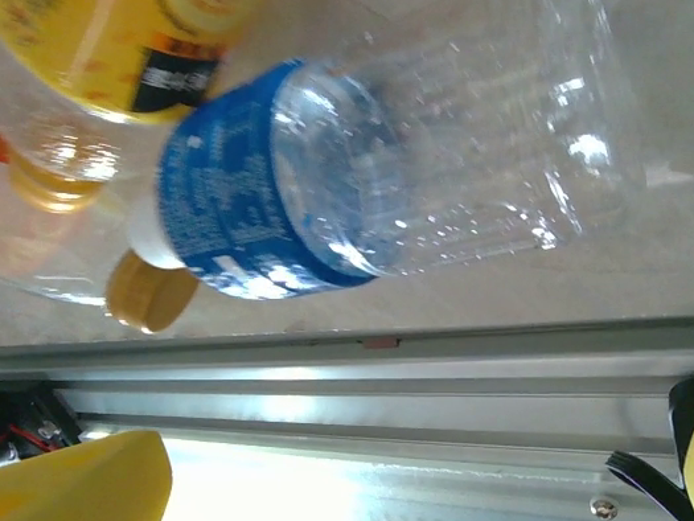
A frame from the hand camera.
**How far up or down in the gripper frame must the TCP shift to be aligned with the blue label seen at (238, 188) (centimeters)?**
3.3 centimeters up.

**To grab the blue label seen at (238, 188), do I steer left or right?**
Left.

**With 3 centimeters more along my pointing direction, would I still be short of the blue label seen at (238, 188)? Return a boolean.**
True

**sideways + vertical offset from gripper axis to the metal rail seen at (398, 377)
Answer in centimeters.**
1.0 centimeters left; 7.3 centimeters down.

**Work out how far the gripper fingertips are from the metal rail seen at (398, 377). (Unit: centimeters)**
13.3 centimeters.

